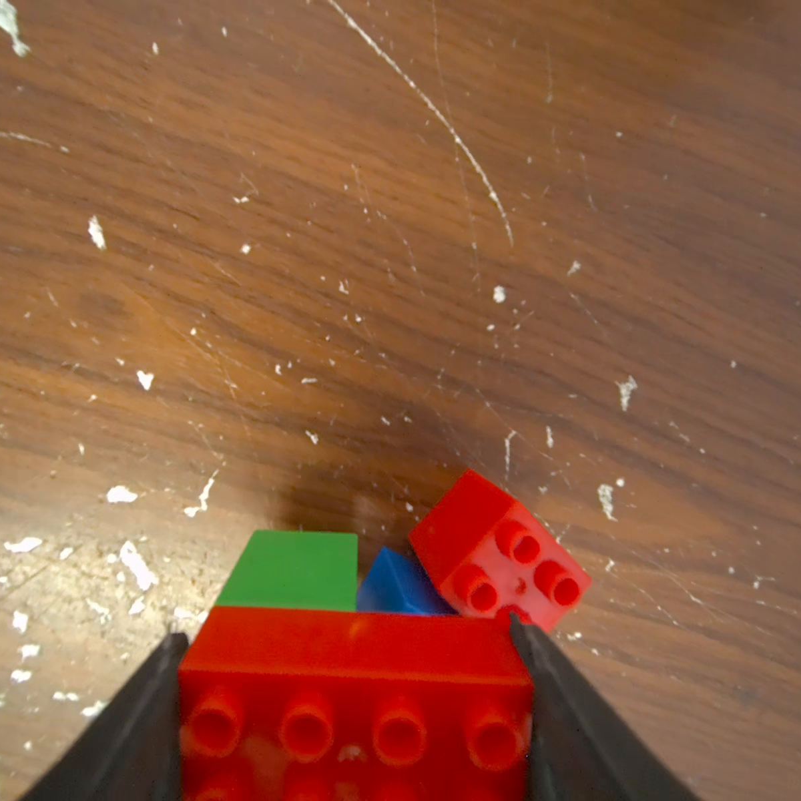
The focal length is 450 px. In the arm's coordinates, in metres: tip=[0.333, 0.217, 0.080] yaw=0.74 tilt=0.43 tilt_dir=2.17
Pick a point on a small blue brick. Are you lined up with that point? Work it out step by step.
Small blue brick: at (399, 591)
Where the gripper would land: (340, 660)
Offset right in the picture: about 0.018 m
Offset up in the picture: about 0.001 m
Picture right, in the arm's axes = (cos(yaw), sin(yaw)) = (cos(0.74), sin(0.74)) = (0.738, 0.674)
Picture up, in the arm's axes = (-sin(yaw), cos(yaw)) = (-0.674, 0.738)
Move = offset right * picture right + offset up * picture up = 0.018 * (0.738, 0.674) + 0.001 * (-0.674, 0.738) = (0.013, 0.013) m
Goal = tip + move = (0.333, 0.217) + (0.013, 0.013) = (0.346, 0.230) m
Distance to move = sqrt(0.013^2 + 0.013^2) = 0.018 m
Lined up (within 0.02 m)? 0.018 < 0.02, so yes
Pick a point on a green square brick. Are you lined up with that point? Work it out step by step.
Green square brick: at (297, 569)
Where the gripper would land: (340, 660)
Offset right in the picture: about -0.009 m
Offset up in the picture: about 0.011 m
Picture right, in the arm's axes = (cos(yaw), sin(yaw)) = (cos(0.74), sin(0.74)) = (0.738, 0.674)
Picture up, in the arm's axes = (-sin(yaw), cos(yaw)) = (-0.674, 0.738)
Move = offset right * picture right + offset up * picture up = -0.009 * (0.738, 0.674) + 0.011 * (-0.674, 0.738) = (-0.014, 0.002) m
Goal = tip + move = (0.333, 0.217) + (-0.014, 0.002) = (0.319, 0.219) m
Distance to move = sqrt((-0.014)^2 + 0.002^2) = 0.014 m
Lined up (within 0.02 m)? 0.014 < 0.02, so yes
